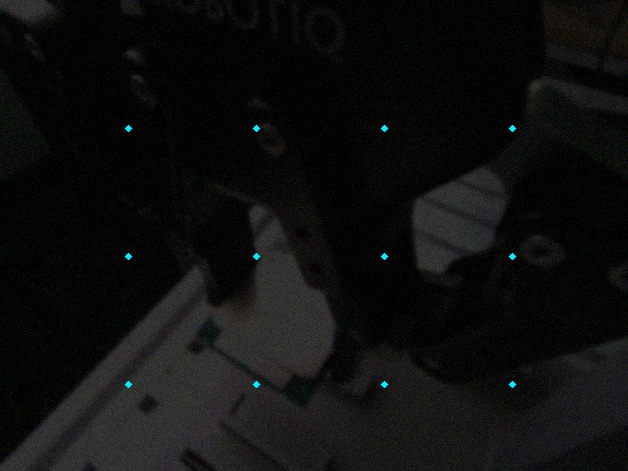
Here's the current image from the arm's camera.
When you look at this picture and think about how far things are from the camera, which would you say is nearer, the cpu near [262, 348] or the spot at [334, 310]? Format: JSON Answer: {"value": "spot at [334, 310]"}
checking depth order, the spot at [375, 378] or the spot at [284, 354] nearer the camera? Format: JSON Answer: {"value": "spot at [284, 354]"}
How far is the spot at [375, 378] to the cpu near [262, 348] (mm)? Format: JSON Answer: {"value_mm": 103}
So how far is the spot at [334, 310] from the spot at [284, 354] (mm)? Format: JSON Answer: {"value_mm": 40}
